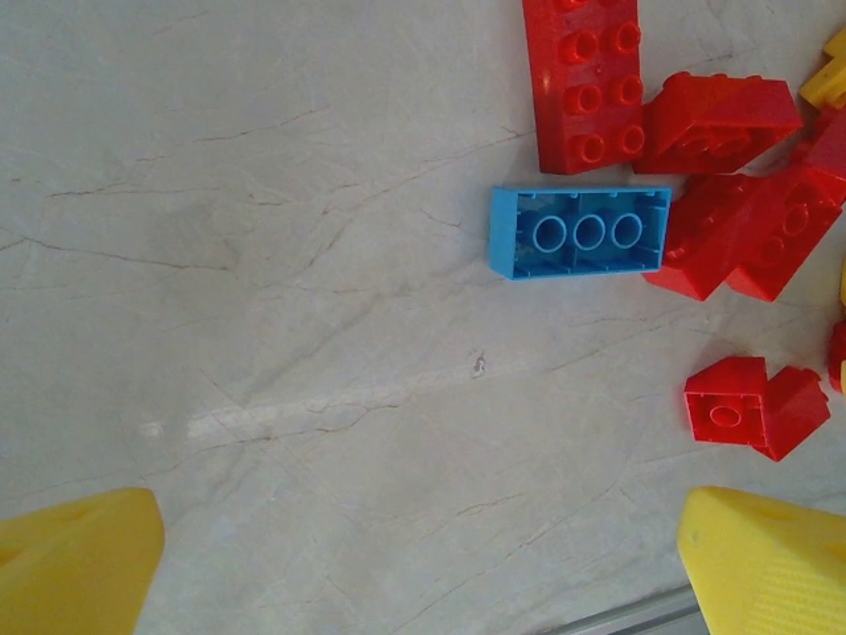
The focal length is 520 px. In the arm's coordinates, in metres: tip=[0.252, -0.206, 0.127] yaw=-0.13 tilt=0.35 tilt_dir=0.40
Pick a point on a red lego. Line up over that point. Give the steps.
Red lego: at (583, 40)
Going straight down, the gripper lands at: (327, 336)
Error right in the picture ≈ 0.083 m
Error up in the picture ≈ 0.100 m
Picture right, in the arm's axes = (cos(yaw), sin(yaw)) = (cos(-0.13), sin(-0.13)) = (0.992, -0.130)
Picture up, in the arm's axes = (-sin(yaw), cos(yaw)) = (0.130, 0.992)
Move = error right × picture right + error up × picture up = 0.083 × (0.992, -0.130) + 0.100 × (0.130, 0.992) = (0.095, 0.088) m
New position = tip + move = (0.252, -0.206) + (0.095, 0.088) = (0.347, -0.118) m
Length of the move = √(0.095² + 0.088²) = 0.129 m
Lined up before the move (within 0.02 m)? 0.129 ≥ 0.02, so no
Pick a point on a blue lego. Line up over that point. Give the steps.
Blue lego: at (603, 230)
Going straight down, the gripper lands at: (327, 336)
Error right in the picture ≈ 0.098 m
Error up in the picture ≈ 0.038 m
Picture right, in the arm's axes = (cos(yaw), sin(yaw)) = (cos(-0.13), sin(-0.13)) = (0.992, -0.130)
Picture up, in the arm's axes = (-sin(yaw), cos(yaw)) = (0.130, 0.992)
Move = error right × picture right + error up × picture up = 0.098 × (0.992, -0.130) + 0.038 × (0.130, 0.992) = (0.102, 0.025) m
New position = tip + move = (0.252, -0.206) + (0.102, 0.025) = (0.354, -0.181) m
Length of the move = √(0.102² + 0.025²) = 0.105 m
Lined up before the move (within 0.02 m)? 0.105 ≥ 0.02, so no
